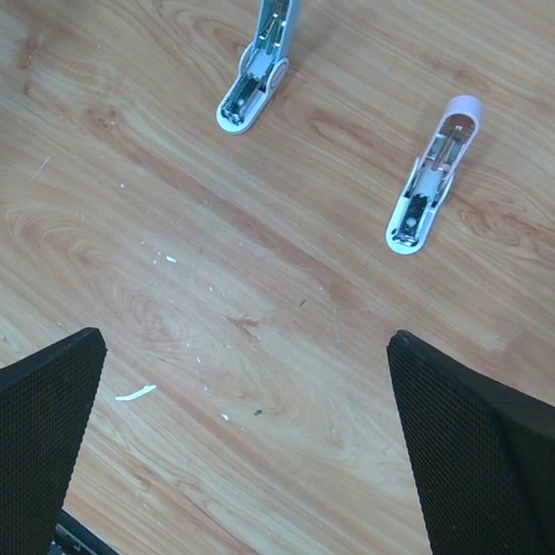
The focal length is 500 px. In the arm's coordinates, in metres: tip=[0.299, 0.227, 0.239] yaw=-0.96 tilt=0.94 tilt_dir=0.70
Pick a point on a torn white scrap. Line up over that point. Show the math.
Torn white scrap: pixel (147, 387)
Going straight down, the gripper lands at: (295, 322)
Gap right in the picture ≈ -0.115 m
Gap up in the picture ≈ -0.050 m
Picture right, in the arm's axes = (cos(yaw), sin(yaw)) = (cos(-0.96), sin(-0.96)) = (0.574, -0.819)
Picture up, in the arm's axes = (-sin(yaw), cos(yaw)) = (0.819, 0.574)
Move = gap right × picture right + gap up × picture up = -0.115 × (0.574, -0.819) + (-0.050) × (0.819, 0.574) = (-0.107, 0.065) m
New position = tip + move = (0.299, 0.227) + (-0.107, 0.065) = (0.192, 0.292) m
Distance to move = √((-0.107)² + 0.065²) = 0.125 m
Lined up to begin with (within 0.02 m)? 0.125 ≥ 0.02, so no
